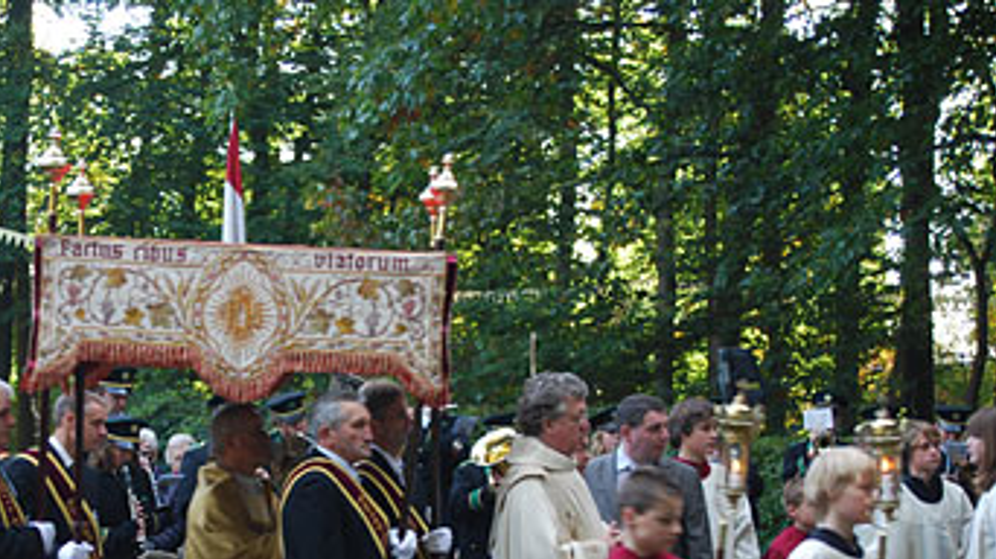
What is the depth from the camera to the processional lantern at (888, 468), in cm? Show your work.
Edges: (882, 407), (882, 524)
True size parallel to the image plane: about 40.7 cm
Size in the image = 524 - 407 = 117 px
Focal length: about 1950 px
Distance from the camera = focal length * true size / size in the image = 1950 * 40.7 / 117 = 678.3 cm
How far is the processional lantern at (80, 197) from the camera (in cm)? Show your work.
Edges: (80, 160), (80, 235)
True size parallel to the image plane: about 35.1 cm
Size in the image = 235 - 160 = 75 px
Distance from the camera = focal length * true size / size in the image = 1950 * 35.1 / 75 = 912.6 cm
